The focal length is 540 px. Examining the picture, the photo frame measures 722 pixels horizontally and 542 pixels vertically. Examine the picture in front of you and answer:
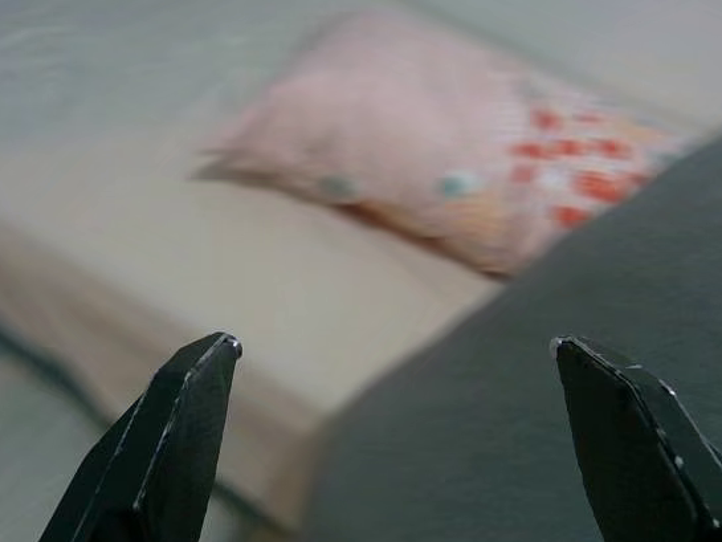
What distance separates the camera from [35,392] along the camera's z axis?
76.0cm

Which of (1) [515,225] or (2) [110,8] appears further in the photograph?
(2) [110,8]

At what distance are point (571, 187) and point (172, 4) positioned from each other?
66.7cm

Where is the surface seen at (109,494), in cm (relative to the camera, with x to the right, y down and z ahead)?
(-3.1, 2.8, 6.6)

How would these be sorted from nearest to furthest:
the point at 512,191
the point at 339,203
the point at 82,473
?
1. the point at 82,473
2. the point at 512,191
3. the point at 339,203

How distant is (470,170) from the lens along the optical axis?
0.497m

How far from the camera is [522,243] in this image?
510 millimetres

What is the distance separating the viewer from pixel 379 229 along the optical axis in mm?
561

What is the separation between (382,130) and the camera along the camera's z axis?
1.625 feet

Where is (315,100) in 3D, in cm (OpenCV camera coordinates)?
(-4.2, -15.5, 49.4)

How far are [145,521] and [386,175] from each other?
18.09 inches

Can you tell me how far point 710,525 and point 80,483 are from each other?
79 millimetres

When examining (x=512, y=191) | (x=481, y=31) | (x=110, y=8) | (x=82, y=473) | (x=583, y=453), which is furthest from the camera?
(x=481, y=31)

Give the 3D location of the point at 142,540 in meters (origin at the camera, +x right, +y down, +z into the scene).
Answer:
(-0.028, 0.034, 0.067)

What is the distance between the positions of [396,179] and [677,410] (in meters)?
0.440

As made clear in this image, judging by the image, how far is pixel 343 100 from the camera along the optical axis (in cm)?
49.3

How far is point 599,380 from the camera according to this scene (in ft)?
0.304

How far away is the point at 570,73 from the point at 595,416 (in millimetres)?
922

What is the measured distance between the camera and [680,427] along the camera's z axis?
0.252 ft

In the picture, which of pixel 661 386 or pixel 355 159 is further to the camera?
pixel 355 159

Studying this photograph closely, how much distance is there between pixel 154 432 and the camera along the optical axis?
74 mm

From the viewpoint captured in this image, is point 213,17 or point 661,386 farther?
point 213,17

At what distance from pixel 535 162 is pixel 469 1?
0.618m
